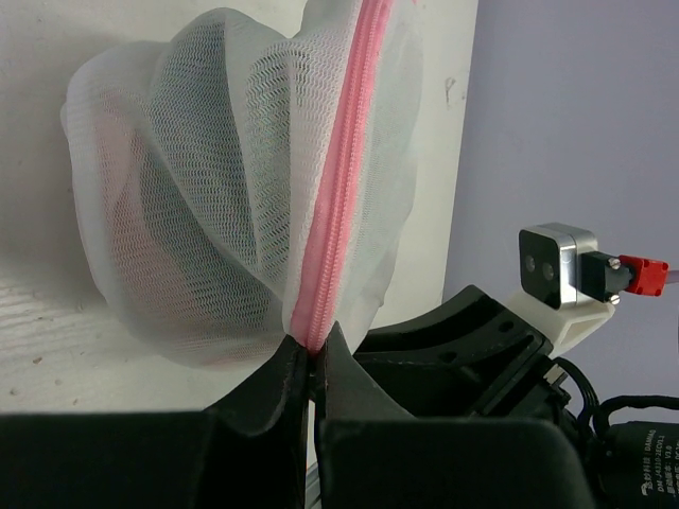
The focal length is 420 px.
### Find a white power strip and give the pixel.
Not in this picture.

### Say the depth of the laundry bag at (212, 191). No need to be exact.
Approx. 13 cm.

### At which pixel can you see a pink zipper, and how far away, in centimeters?
(342, 180), 11 cm

